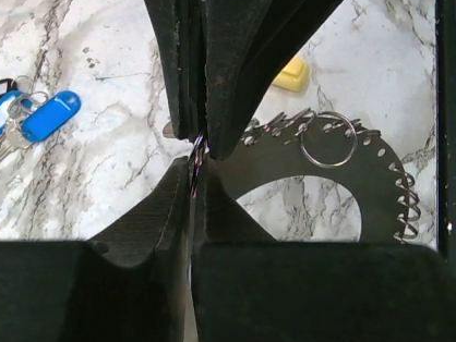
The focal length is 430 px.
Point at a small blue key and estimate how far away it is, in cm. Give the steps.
Location: (62, 107)
Edges: (25, 138), (75, 94)
Size in pixels = √((75 - 25)² + (138 - 94)²) = 67 px
Physical size ≈ 4.8 cm
Depth = focal length × physical size / size in pixels = 430 × 4.8 / 67 = 30.8 cm
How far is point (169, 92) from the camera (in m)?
0.118
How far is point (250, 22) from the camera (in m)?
0.085
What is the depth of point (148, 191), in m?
0.283
